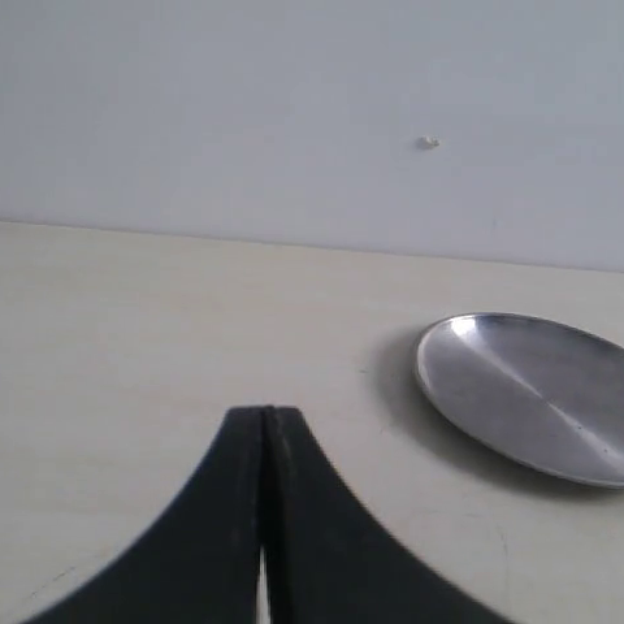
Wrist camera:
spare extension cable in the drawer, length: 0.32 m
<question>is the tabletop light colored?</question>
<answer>Yes, the tabletop is a pale cream color.</answer>
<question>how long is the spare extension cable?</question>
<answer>0.32 m</answer>
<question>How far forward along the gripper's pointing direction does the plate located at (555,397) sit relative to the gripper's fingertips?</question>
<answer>roughly 32.7 cm</answer>
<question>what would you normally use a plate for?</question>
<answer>It's normally used for holding or serving food.</answer>
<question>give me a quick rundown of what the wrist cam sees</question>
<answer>A round, shiny metal dish sits on a pale tabletop at the right, partly cut off by the frame edge. Dark gripper fingers come up from the bottom of the view. Behind the table is a plain light wall with a small mark on it.</answer>
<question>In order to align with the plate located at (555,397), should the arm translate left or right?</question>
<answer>right</answer>
